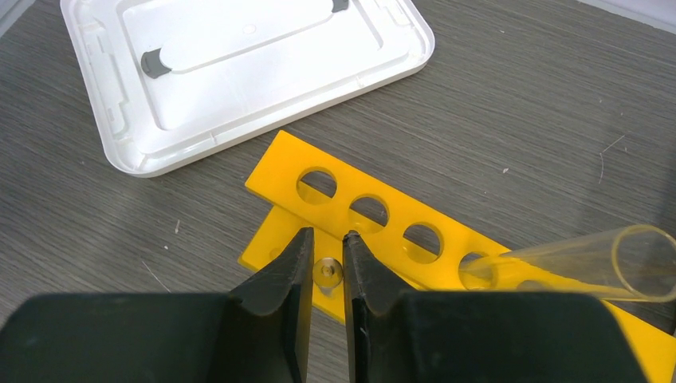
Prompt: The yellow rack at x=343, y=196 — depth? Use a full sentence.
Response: The yellow rack at x=343, y=196 sits 7.3 in from the camera.

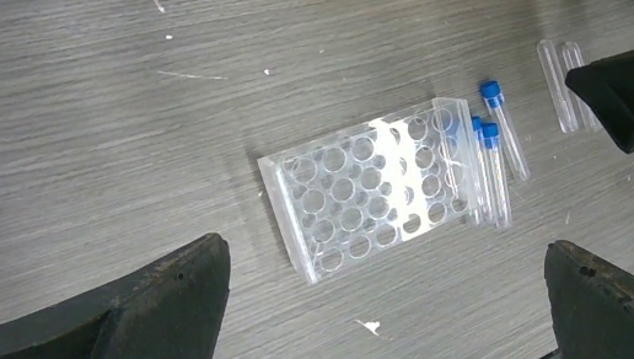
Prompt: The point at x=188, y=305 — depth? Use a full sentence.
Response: The point at x=188, y=305 sits 4.9 in from the camera.

